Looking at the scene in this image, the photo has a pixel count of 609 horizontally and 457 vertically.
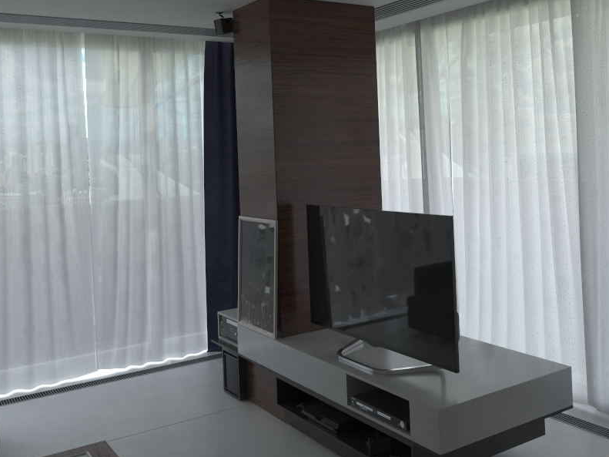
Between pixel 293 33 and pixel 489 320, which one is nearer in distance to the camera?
pixel 293 33

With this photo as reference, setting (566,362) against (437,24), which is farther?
(437,24)

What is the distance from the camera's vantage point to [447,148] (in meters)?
4.90

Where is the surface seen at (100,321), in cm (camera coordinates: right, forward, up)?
(-153, 531, -69)

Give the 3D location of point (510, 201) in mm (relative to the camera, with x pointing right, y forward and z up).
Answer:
(1362, 4461, 177)

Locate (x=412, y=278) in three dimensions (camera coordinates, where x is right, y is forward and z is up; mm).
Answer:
(520, 3305, -238)

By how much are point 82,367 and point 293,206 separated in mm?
2238

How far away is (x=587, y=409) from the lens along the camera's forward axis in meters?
4.15

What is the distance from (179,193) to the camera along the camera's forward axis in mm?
5484

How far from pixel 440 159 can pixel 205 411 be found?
7.76 ft

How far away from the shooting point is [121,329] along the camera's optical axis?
5.40 metres

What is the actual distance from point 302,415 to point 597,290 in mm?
1855

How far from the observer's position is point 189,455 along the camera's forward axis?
12.7 feet

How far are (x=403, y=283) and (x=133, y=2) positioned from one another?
2336mm

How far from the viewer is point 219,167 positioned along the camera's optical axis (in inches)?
224

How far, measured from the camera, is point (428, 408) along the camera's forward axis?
2.98m

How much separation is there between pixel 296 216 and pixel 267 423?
124 cm

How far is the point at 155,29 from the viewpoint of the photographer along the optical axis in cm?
491

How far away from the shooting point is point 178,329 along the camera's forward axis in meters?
5.60

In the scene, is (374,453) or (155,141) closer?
(374,453)

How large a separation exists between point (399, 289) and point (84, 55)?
3317 mm

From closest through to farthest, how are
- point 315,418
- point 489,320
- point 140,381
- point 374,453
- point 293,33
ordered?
1. point 374,453
2. point 315,418
3. point 293,33
4. point 489,320
5. point 140,381

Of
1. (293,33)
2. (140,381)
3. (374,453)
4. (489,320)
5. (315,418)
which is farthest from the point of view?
(140,381)
